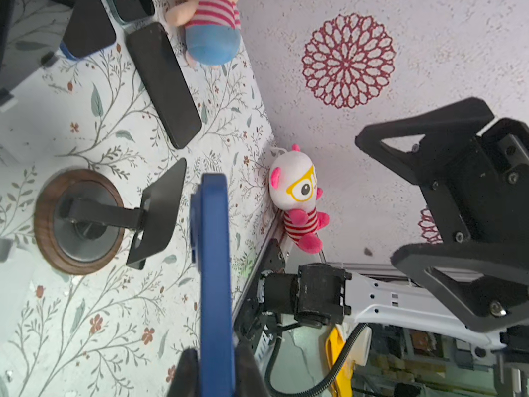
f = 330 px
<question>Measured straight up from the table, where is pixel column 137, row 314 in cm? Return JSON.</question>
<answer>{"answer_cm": 0.0}</answer>
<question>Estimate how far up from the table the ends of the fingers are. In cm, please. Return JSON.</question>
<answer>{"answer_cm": 23.3}</answer>
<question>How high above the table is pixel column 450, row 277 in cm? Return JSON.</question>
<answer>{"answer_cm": 29.0}</answer>
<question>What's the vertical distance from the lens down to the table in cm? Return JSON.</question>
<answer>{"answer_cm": 29.1}</answer>
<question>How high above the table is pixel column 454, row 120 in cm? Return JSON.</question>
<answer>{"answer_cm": 30.2}</answer>
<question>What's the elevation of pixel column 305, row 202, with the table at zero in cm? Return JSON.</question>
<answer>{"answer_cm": 6.9}</answer>
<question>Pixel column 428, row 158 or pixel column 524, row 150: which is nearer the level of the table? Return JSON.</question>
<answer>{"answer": "pixel column 428, row 158"}</answer>
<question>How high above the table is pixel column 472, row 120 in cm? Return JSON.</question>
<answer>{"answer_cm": 31.2}</answer>
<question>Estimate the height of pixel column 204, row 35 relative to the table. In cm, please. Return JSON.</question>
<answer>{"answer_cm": 4.6}</answer>
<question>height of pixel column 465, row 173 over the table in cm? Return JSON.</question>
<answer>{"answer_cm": 30.6}</answer>
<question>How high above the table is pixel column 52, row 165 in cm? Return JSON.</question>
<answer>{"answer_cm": 0.0}</answer>
